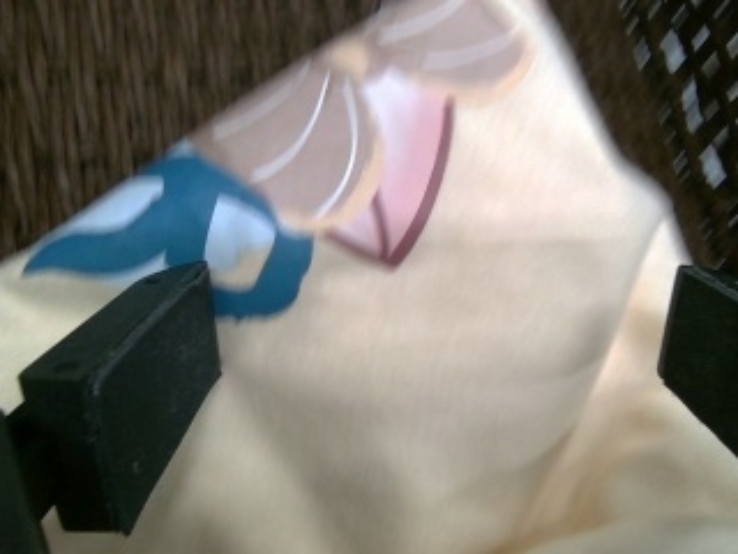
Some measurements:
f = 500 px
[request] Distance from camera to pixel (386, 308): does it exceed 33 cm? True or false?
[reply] False.
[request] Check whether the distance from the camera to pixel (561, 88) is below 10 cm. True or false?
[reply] False.
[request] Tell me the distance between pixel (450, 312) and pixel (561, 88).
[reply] Approx. 10.1 cm.
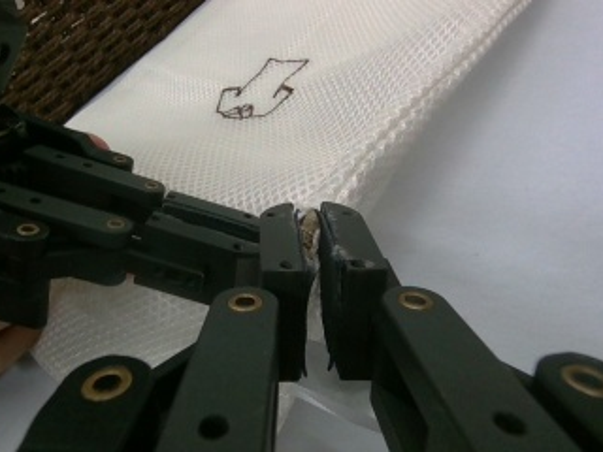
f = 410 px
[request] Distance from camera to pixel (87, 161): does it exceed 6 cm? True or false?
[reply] True.
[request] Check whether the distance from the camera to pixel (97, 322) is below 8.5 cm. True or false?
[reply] False.
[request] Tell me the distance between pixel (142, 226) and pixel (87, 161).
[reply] Approx. 3.9 cm.
